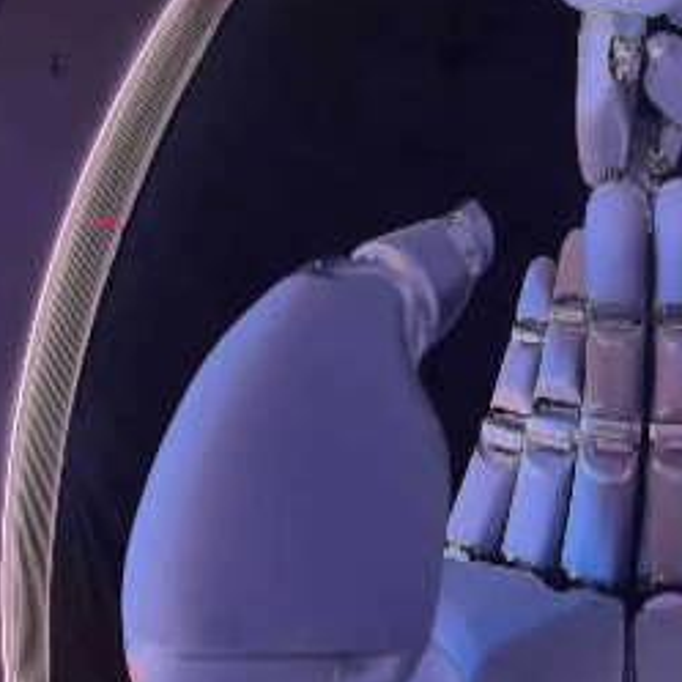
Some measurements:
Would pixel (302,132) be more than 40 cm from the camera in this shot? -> Yep
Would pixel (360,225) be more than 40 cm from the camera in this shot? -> Yep
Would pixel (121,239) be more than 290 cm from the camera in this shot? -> Nope
